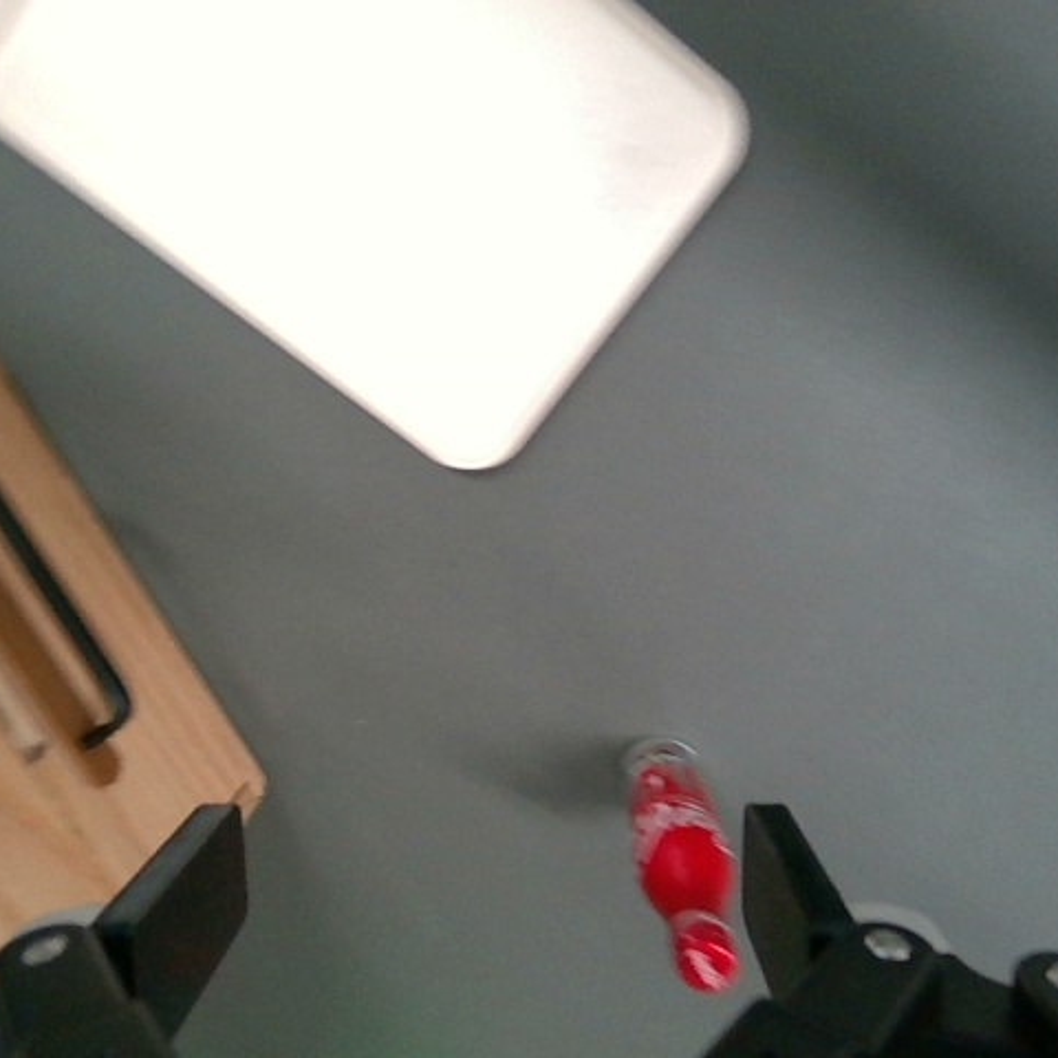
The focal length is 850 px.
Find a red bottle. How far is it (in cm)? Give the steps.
Position in the image: (679, 856)
Endpoints: (639, 883), (729, 847)
Apparent size = sqrt((729 - 639)^2 + (883 - 847)^2) = 97 px
Physical size ≈ 5.2 cm
Distance from the camera = focal length * physical size / apparent size = 850 * 5.2 / 97 = 45.6 cm
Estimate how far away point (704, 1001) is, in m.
0.61
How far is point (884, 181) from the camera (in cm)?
49.6
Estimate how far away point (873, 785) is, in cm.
57.4
